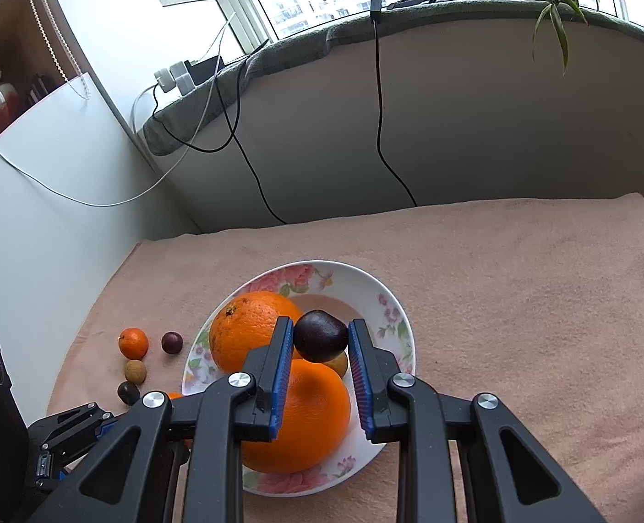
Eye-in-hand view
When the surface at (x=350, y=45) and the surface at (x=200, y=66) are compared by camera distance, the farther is the surface at (x=200, y=66).
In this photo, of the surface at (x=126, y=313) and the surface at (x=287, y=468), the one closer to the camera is the surface at (x=287, y=468).
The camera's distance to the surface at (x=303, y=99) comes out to 34 centimetres.
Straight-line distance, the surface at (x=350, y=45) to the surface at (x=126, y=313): 49 centimetres.
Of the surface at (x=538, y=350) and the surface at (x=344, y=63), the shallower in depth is the surface at (x=538, y=350).
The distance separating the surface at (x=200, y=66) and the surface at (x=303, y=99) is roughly 24 centimetres.
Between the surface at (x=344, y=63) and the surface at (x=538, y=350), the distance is 36 centimetres.
